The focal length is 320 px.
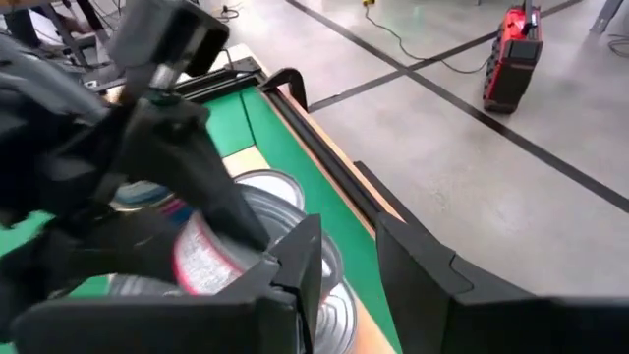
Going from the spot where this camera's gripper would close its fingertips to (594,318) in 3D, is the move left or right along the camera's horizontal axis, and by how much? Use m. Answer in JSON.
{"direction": "right", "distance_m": 0.021}

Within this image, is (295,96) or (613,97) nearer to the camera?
(295,96)

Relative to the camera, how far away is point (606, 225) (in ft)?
4.046

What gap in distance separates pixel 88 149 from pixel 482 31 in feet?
9.565

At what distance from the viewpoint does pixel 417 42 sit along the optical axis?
2.430 meters

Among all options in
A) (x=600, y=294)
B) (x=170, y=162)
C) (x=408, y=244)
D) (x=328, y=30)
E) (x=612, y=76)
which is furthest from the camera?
(x=328, y=30)

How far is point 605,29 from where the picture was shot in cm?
227.2

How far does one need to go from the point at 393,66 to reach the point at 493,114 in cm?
76.7

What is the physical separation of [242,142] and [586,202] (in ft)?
4.866

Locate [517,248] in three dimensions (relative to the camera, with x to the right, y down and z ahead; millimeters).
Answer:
(767, 270, 1205)

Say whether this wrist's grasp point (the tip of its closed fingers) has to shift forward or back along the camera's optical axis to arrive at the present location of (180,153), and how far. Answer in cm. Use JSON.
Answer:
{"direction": "forward", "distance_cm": 3.7}

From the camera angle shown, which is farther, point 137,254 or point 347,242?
point 347,242

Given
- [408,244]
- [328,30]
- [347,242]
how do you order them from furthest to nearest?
[328,30]
[347,242]
[408,244]

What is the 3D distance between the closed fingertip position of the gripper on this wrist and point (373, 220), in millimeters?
264

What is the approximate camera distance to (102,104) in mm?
152

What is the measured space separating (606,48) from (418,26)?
126.1cm

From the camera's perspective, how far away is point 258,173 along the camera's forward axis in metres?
0.306

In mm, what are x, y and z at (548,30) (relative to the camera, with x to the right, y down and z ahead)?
(1733, -1078, 2354)

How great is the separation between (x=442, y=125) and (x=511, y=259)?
2.657 feet

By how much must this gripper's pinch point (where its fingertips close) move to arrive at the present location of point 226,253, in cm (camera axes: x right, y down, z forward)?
(-4.8, 1.4, 2.9)

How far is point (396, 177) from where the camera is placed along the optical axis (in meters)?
1.510

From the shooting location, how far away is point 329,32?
2.719 meters

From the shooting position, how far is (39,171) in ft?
0.438

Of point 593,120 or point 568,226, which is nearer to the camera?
point 568,226

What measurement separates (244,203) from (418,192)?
1.371 metres

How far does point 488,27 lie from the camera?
250.9 centimetres

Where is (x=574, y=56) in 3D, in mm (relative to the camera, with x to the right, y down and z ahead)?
(1703, -788, 2086)
